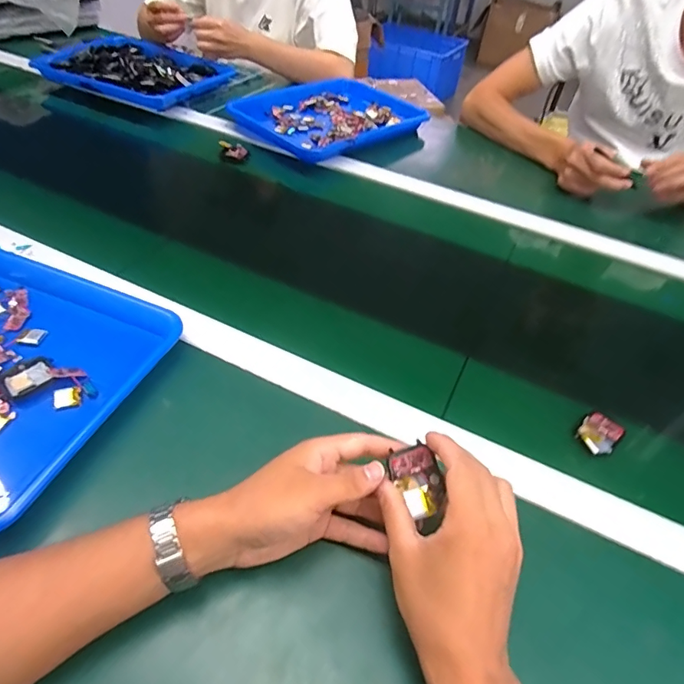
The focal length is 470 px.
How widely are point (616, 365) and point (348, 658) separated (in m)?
1.142

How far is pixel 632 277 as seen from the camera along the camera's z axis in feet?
3.477

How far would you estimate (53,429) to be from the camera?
41.4cm

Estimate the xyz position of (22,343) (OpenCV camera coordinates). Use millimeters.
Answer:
(-315, 2, 463)

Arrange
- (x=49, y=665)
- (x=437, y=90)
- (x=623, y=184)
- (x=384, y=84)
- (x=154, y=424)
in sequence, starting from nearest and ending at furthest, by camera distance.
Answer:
1. (x=49, y=665)
2. (x=154, y=424)
3. (x=623, y=184)
4. (x=384, y=84)
5. (x=437, y=90)

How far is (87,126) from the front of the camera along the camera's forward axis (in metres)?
1.092

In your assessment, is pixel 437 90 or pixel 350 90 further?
pixel 437 90

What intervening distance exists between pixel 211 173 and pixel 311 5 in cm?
43.0

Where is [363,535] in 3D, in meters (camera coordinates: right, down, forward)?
(0.016, 0.145, 0.351)

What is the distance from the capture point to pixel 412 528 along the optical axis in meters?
0.310

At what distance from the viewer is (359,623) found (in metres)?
0.324

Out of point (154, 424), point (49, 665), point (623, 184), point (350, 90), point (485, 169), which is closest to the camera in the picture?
point (49, 665)

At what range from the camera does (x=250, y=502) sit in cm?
30.9

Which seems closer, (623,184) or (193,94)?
(623,184)

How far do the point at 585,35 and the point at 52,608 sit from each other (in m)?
1.046

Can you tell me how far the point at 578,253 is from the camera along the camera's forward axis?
108.4cm

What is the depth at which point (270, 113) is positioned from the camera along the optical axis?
2.779 feet

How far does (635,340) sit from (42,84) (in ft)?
4.942

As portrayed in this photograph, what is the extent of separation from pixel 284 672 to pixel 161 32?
1.066 metres

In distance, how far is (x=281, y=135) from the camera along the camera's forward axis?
808 mm

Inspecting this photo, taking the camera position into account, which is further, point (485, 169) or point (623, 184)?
point (485, 169)

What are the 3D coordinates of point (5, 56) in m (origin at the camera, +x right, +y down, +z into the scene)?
(-0.729, -0.619, 1.017)

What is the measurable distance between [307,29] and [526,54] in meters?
0.460
